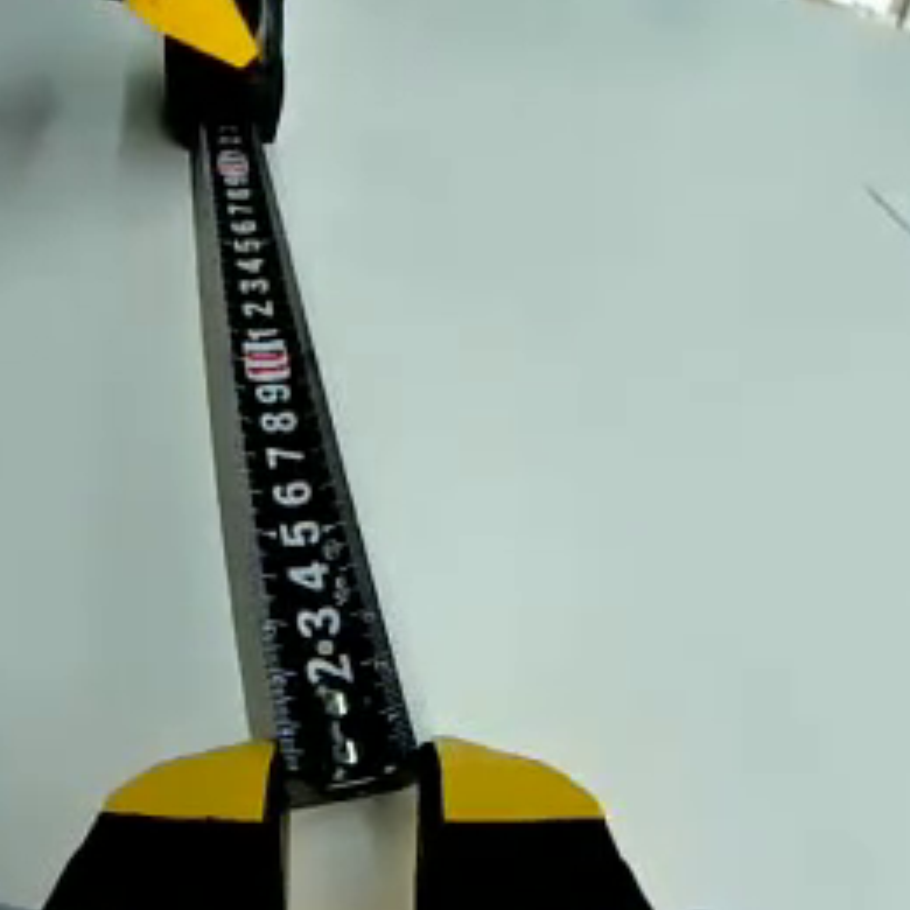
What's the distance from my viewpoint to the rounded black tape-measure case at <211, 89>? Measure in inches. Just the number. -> 10.1
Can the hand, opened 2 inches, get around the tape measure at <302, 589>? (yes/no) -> yes
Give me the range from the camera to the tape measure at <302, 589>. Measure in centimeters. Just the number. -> 13.4
